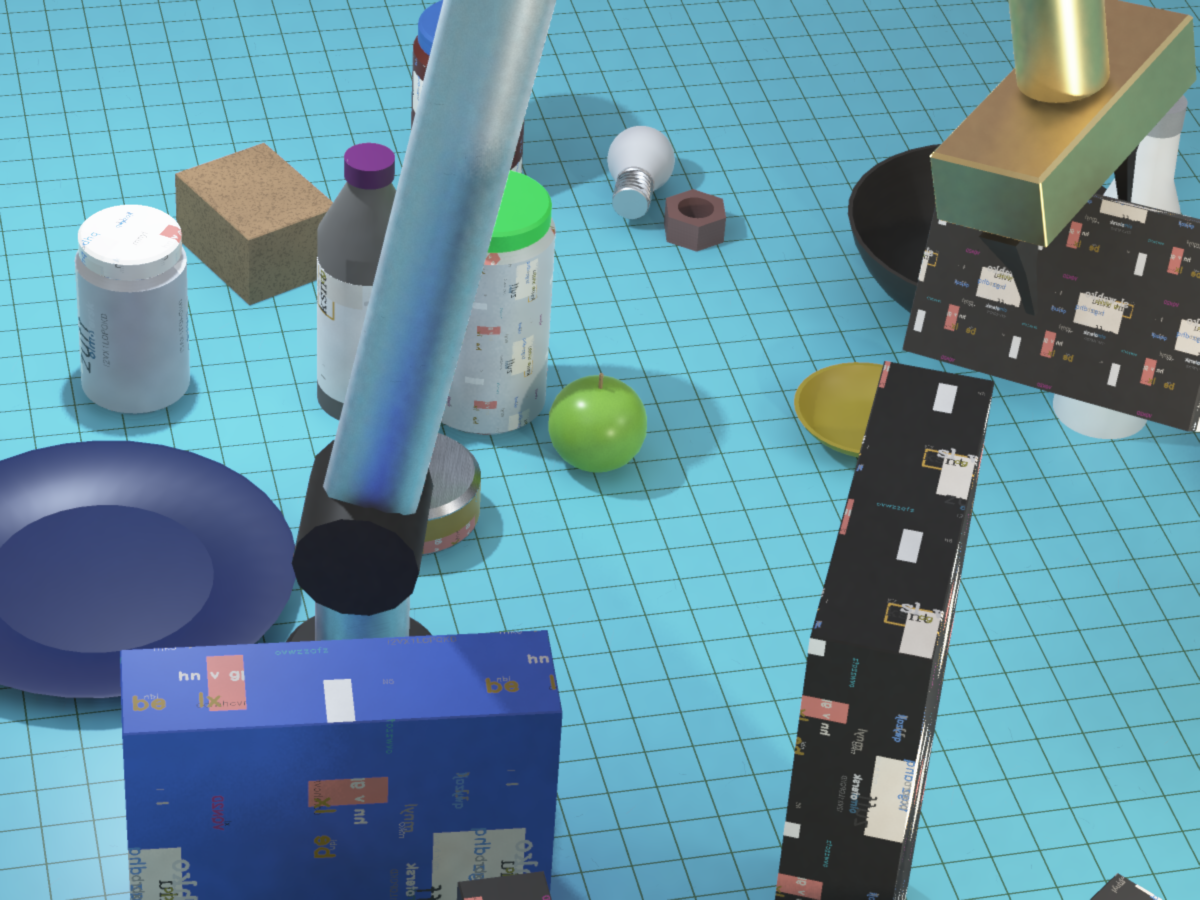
Query: Which is farther out, the bulb @ x=638, y=168 or the plate @ x=130, y=561?
Result: The bulb.
Query: How far off is the spot at x=515, y=781 from whoever took this picture?
Result: Roughly 156 centimetres.
Query: Say the depth of the box @ x=251, y=221.
Result: Roughly 203 centimetres.
Query: Compute the depth difference, the spot at x=692, y=7 minus the spot at x=537, y=836.
Result: Roughly 78 centimetres.
Query: Say which is nearer to the lens: the spot at x=670, y=327 or the spot at x=388, y=862.
Result: The spot at x=388, y=862.
Query: Okay, how far behind the spot at x=778, y=796 does the spot at x=389, y=18 sit?
Result: Roughly 60 centimetres.
Query: How far are the bulb @ x=638, y=168 and the plate @ x=130, y=561 from each other?
Result: Roughly 49 centimetres.
